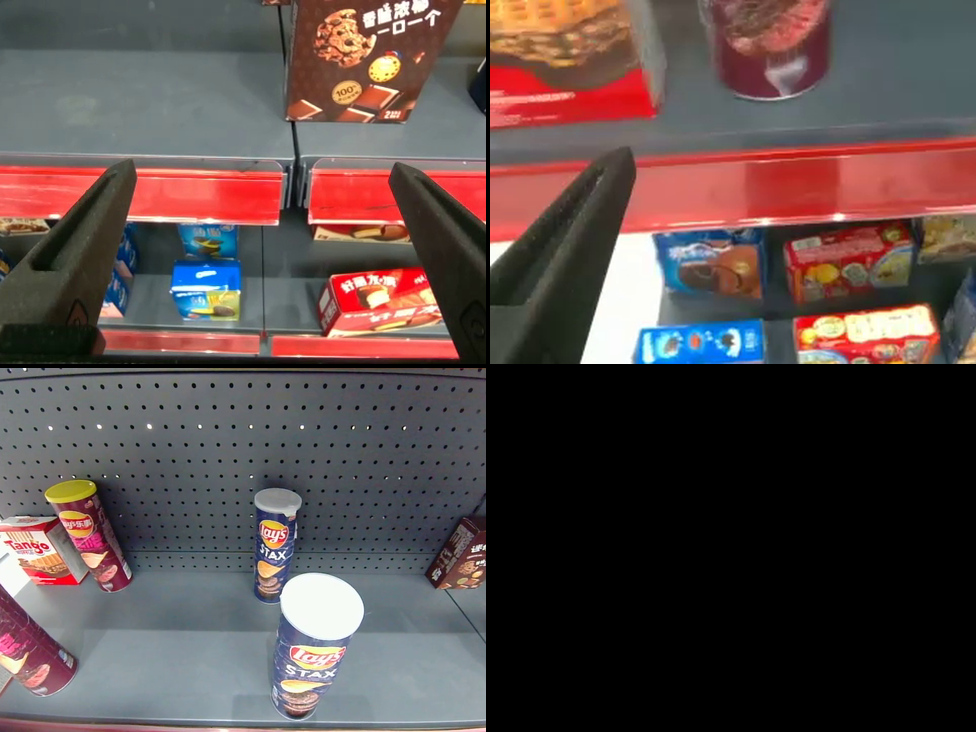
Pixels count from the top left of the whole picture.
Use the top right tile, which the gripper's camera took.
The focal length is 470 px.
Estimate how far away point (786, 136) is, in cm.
21.8
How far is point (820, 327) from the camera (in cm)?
46.4
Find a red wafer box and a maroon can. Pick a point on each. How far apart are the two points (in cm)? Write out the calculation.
Red wafer box: pixel (551, 30), depth ~ 18.6 cm
Maroon can: pixel (767, 10), depth ~ 19.5 cm
Offset in the image plane ~ 8.7 cm
Depth offset = 19.5 - 18.6 = 0.9 cm
Total distance = sqrt(offset in the image plane**2 + depth offset**2) = sqrt(8.7**2 + 0.9**2) = 8.7 cm
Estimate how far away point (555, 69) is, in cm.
19.9
